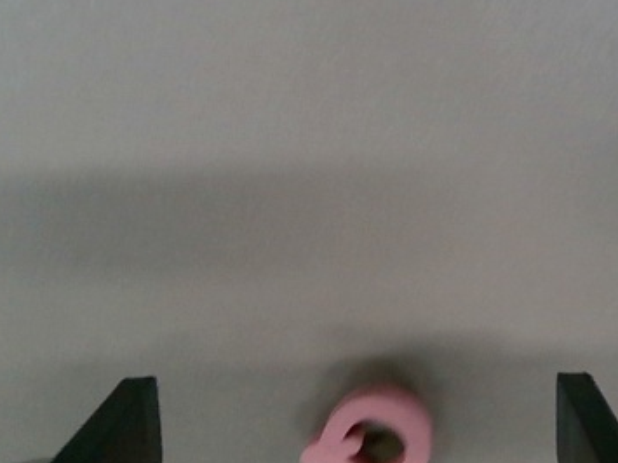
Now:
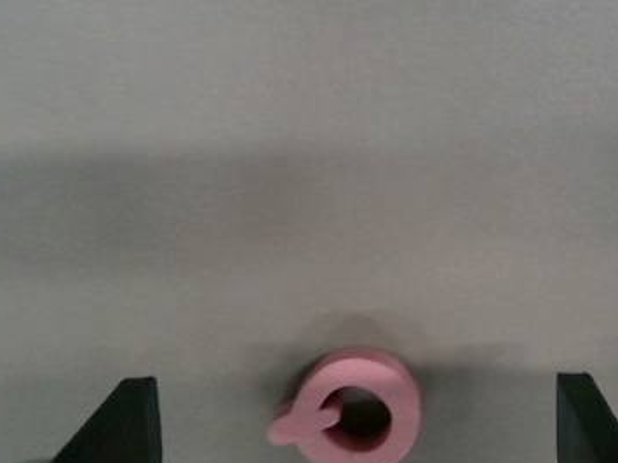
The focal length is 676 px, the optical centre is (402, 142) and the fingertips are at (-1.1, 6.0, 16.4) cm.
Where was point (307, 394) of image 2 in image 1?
[332, 424]
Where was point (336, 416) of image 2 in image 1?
[358, 444]
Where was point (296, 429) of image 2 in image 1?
[324, 455]
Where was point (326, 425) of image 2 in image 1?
[350, 453]
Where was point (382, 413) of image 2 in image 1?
[399, 440]
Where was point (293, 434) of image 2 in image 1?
[321, 460]
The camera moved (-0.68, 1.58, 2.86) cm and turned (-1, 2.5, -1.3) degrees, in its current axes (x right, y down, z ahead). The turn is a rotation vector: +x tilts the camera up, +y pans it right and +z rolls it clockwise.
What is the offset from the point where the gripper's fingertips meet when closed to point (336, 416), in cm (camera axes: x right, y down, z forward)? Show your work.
Same point in image 1: (358, 444)
Lens distortion: small
Without the rotation = (358, 444) rotated by (1, -2.5, 1.3) degrees = (322, 430)
Shift in x = 322 - 336 = -14 px
Pixels from centre = 322 - 402 = -80 px
Depth = (focal length × move right - pixels from centre × move ahead) / shift = (676 × (-0.68) - (-80) × 2.86) / (-14) = (-459.68 - (-228.8)) / (-14) = -230.88 / (-14) = 16.5 cm
Right of the camera = (x - centre x) × depth / focal length = (336 - 402) × 16.5 / 676 = -1.6 cm
Down from the camera = (y - centre y) × depth / focal length = (416 - 142) × 16.5 / 676 = 6.7 cm
From the fingertips = (right, down, depth) - fingertips = (-1.6, 6.7, 16.5) - (-1.1, 6.0, 16.4) = (-0.5, 0.7, 0.1) cm
Would the fingertips close on that exact spot? yes
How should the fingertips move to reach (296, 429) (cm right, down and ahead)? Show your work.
Same point in image 1: (324, 455)
Lens distortion: small
Without the rotation = (324, 455) rotated by (1, -2.5, 1.3) degrees = (288, 441)
Shift in y = 441 - 429 = 12 px
Pixels from centre = 441 - 142 = 299 px
Depth = (focal length × move down - pixels from centre × move ahead) / shift = (676 × 1.58 - 299 × 2.86) / 12 = (1068.08 - 855.14) / 12 = 212.94 / 12 = 17.7 cm
Right of the camera = (x - centre x) × depth / focal length = (296 - 402) × 17.7 / 676 = -2.8 cm
Down from the camera = (y - centre y) × depth / focal length = (429 - 142) × 17.7 / 676 = 7.5 cm
From the fingertips = (right, down, depth) - fingertips = (-2.8, 7.5, 17.7) - (-1.1, 6.0, 16.4) = (-1.7, 1.5, 1.3) cm
Would the fingertips close on that exact spot? no
